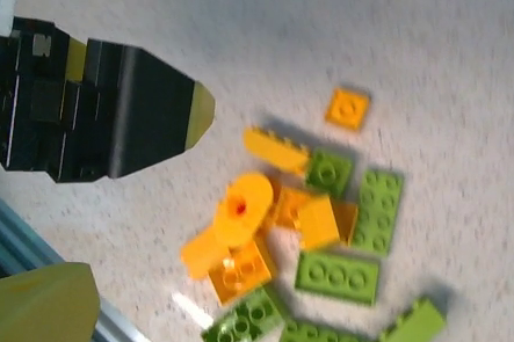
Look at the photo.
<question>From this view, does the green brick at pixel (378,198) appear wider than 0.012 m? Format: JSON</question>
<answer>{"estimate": true}</answer>
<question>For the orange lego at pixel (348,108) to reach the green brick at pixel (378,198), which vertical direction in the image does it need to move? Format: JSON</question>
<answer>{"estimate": "down"}</answer>
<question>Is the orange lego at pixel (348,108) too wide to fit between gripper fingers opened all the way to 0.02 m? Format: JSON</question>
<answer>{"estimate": true}</answer>
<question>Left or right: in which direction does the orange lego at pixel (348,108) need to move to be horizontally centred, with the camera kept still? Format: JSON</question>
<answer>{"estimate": "left"}</answer>
